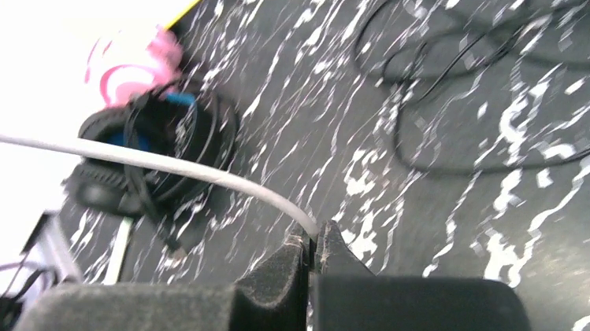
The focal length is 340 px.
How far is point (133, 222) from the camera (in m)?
0.486
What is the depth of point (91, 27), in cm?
54.8
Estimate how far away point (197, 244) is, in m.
0.395
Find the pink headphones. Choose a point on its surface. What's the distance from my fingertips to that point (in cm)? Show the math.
Where the fingertips would meet: pixel (316, 227), depth ≈ 14.9 cm
Pink headphones: pixel (135, 57), depth ≈ 45.2 cm
Ahead = object depth - fingertip depth = 45.2 - 14.9 = 30.3 cm
Right of the fingertips ≈ -25.8 cm
Down from the fingertips ≈ -19.0 cm
Distance = √(ahead² + right² + down²) = √(30.3² + (-25.8)² + (-19.0)²) = 44.1 cm
